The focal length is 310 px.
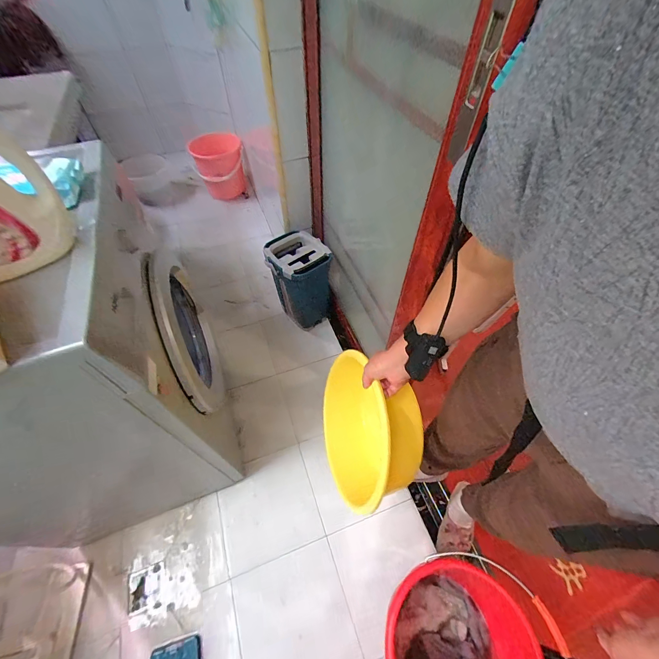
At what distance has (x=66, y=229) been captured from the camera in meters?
0.491

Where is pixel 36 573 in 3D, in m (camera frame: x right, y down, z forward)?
(-0.840, 0.699, 0.899)

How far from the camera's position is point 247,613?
0.889 metres

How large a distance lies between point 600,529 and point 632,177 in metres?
0.440

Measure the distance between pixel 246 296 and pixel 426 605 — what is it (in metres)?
1.298

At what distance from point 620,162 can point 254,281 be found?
148.9 centimetres

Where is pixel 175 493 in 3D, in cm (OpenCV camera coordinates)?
(-47.3, 50.3, 96.4)

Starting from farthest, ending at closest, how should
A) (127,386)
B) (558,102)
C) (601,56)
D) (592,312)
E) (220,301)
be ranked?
(220,301) > (127,386) > (592,312) > (558,102) > (601,56)

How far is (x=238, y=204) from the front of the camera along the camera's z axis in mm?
2044

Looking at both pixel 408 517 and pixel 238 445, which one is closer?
pixel 408 517

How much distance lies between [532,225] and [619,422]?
0.132 metres

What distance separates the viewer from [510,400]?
1.597ft

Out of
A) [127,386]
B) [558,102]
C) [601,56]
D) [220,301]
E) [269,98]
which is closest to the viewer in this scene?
[601,56]

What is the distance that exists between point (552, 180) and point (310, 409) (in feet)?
3.702

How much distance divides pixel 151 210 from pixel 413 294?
1.712 metres

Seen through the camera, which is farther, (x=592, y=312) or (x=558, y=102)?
(x=592, y=312)

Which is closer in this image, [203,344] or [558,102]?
[558,102]

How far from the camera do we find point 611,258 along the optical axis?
167 millimetres

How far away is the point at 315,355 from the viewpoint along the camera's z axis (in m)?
1.528

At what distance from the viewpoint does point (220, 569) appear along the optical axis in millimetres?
941

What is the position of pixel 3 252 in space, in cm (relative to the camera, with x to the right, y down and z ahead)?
(-43.9, -10.4, 42.3)

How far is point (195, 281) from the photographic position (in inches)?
56.99

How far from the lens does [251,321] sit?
1.472 m
